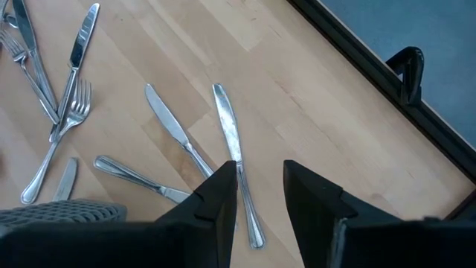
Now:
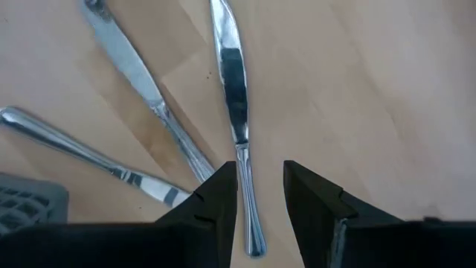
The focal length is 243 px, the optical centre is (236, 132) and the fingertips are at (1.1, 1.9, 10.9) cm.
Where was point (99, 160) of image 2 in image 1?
[149, 182]
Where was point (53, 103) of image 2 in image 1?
[126, 150]
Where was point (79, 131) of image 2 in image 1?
[139, 165]
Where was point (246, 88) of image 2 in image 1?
[236, 128]
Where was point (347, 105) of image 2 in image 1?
[298, 133]
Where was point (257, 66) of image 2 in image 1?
[240, 115]
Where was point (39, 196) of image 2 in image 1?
[108, 208]
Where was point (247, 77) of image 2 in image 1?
[236, 122]
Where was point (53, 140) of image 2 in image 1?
[123, 172]
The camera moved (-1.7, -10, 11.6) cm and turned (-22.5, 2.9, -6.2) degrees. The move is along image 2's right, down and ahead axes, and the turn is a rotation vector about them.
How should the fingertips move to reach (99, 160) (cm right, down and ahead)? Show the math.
Match in image 1: (149, 182)
Lens distortion: small
Without the rotation = (149, 182) rotated by (22.5, -2.9, 6.2) degrees = (135, 75)
Disparity in y = 75 - 160 = -85 px
Pixels from centre = 75 - 132 = -57 px
Depth = (focal length × move down - pixels from centre × move ahead) / disparity = (243 × (-10) - (-57) × 11.6) / (-85) = (-2430 - (-661.2)) / (-85) = -1768.8 / (-85) = 20.8 cm
Right of the camera ≈ -11.9 cm
Down from the camera ≈ 2.4 cm
Offset = (right, down, depth) - fingertips = (-11.9, 2.4, 20.8) - (1.1, 1.9, 10.9) = (-13.0, 0.5, 9.9) cm
Is that point where the fingertips would close? no
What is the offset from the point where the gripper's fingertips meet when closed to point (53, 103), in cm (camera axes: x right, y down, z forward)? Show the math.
Match in image 1: (126, 150)
Lens distortion: small
Without the rotation = (126, 150) rotated by (22.5, -2.9, 6.2) degrees = (107, 37)
Disparity in y = 37 - 103 = -66 px
Pixels from centre = 37 - 132 = -95 px
Depth = (focal length × move down - pixels from centre × move ahead) / disparity = (243 × (-10) - (-95) × 11.6) / (-66) = (-2430 - (-1102)) / (-66) = -1328 / (-66) = 20.1 cm
Right of the camera ≈ -15.3 cm
Down from the camera ≈ -2.4 cm
Offset = (right, down, depth) - fingertips = (-15.3, -2.4, 20.1) - (1.1, 1.9, 10.9) = (-16.4, -4.3, 9.2) cm
Is that point where the fingertips would close? no
